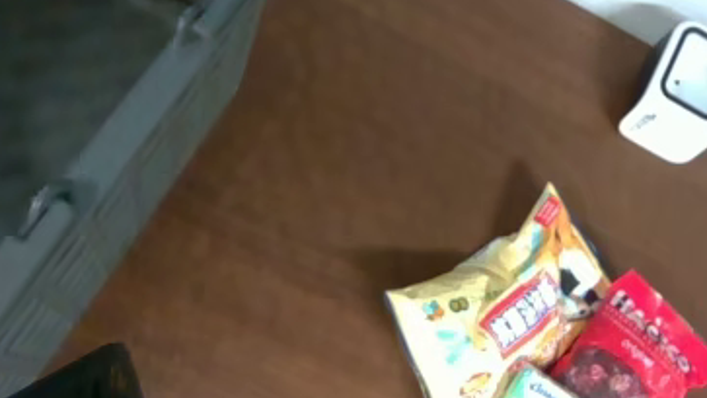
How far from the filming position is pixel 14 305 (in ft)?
0.816

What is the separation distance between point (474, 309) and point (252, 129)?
0.250 meters

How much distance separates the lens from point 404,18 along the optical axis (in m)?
0.647

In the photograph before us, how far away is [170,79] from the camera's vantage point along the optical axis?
0.287 m

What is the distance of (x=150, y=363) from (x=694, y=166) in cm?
56.7

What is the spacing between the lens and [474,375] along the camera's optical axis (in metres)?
0.507

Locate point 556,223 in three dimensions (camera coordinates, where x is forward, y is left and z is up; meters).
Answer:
(0.558, -0.185, -0.022)

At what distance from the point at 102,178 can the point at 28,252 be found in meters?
0.038

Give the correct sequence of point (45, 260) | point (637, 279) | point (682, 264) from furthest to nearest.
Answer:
point (682, 264)
point (637, 279)
point (45, 260)

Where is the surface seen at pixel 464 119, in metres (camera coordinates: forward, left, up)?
(0.622, -0.112, 0.079)

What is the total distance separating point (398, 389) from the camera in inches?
21.05

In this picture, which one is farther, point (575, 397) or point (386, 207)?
point (386, 207)

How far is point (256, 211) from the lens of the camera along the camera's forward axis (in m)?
0.560

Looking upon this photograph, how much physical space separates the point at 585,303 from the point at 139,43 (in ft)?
1.472

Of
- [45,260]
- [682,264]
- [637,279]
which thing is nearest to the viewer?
[45,260]

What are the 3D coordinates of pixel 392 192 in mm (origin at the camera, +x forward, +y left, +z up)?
(586, -38, 7)

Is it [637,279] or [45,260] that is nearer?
[45,260]

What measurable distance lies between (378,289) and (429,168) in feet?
0.409

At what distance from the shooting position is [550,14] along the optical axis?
0.682 meters

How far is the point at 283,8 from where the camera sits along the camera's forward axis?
0.626m

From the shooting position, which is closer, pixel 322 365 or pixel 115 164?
pixel 115 164

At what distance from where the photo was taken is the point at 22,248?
0.250 meters

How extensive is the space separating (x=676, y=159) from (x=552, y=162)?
0.146 m
